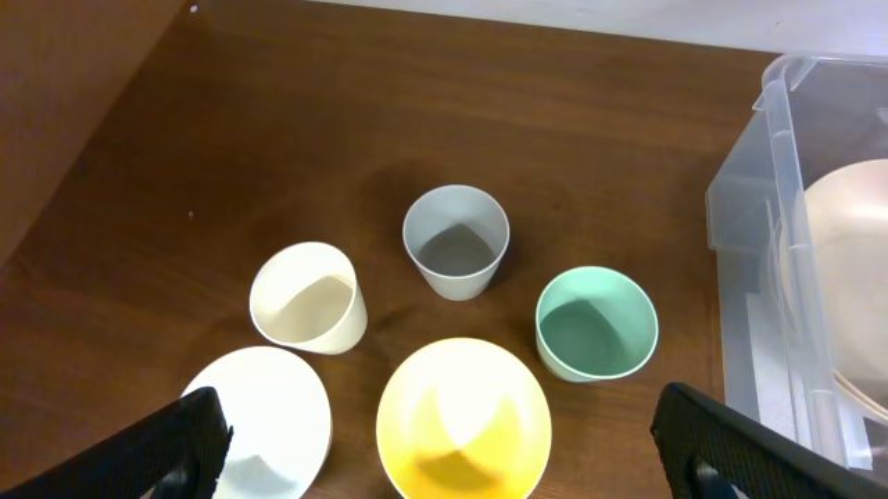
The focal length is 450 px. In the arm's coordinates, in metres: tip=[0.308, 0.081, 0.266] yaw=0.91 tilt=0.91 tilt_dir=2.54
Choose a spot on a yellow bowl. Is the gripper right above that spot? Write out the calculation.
Yellow bowl: at (464, 422)
Spot straight below the gripper: (470, 451)
Error right in the image ≈ -0.004 m
Error up in the image ≈ 0.021 m
Image right, in the arm's axes = (cos(yaw), sin(yaw)) = (cos(0.91), sin(0.91)) = (0.614, 0.790)
Image up, in the arm's axes = (-sin(yaw), cos(yaw)) = (-0.790, 0.614)
Move = error right * image right + error up * image up = -0.004 * (0.614, 0.790) + 0.021 * (-0.790, 0.614) = (-0.019, 0.010) m
Goal = tip + move = (0.308, 0.081) + (-0.019, 0.010) = (0.289, 0.091) m
Distance to move = sqrt((-0.019)^2 + 0.010^2) = 0.021 m
Lined up (within 0.02 m)? 0.021 >= 0.02, so no
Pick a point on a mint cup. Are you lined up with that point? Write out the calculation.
Mint cup: at (597, 313)
Spot straight below the gripper: (470, 451)
Error right in the image ≈ 0.105 m
Error up in the image ≈ 0.102 m
Image right, in the arm's axes = (cos(yaw), sin(yaw)) = (cos(0.91), sin(0.91)) = (0.614, 0.790)
Image up, in the arm's axes = (-sin(yaw), cos(yaw)) = (-0.790, 0.614)
Move = error right * image right + error up * image up = 0.105 * (0.614, 0.790) + 0.102 * (-0.790, 0.614) = (-0.016, 0.146) m
Goal = tip + move = (0.308, 0.081) + (-0.016, 0.146) = (0.292, 0.227) m
Distance to move = sqrt((-0.016)^2 + 0.146^2) = 0.147 m
Lined up (within 0.02 m)? 0.147 >= 0.02, so no
